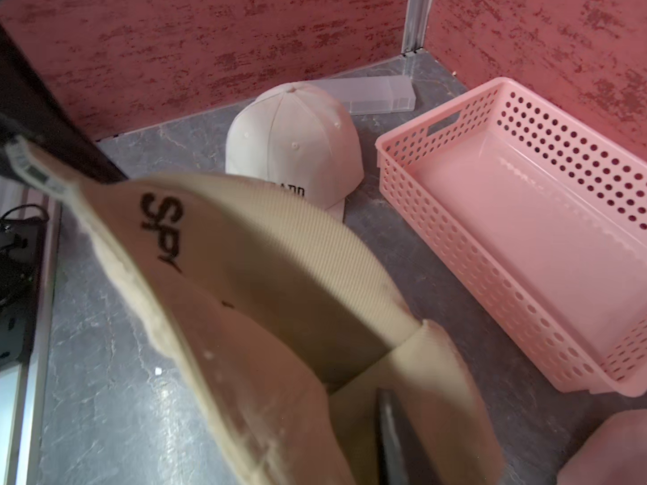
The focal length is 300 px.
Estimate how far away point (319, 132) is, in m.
0.363
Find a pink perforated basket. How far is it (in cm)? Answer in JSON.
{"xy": [596, 257], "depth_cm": 38.4}
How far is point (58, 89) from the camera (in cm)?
50.2
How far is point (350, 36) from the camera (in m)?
0.647
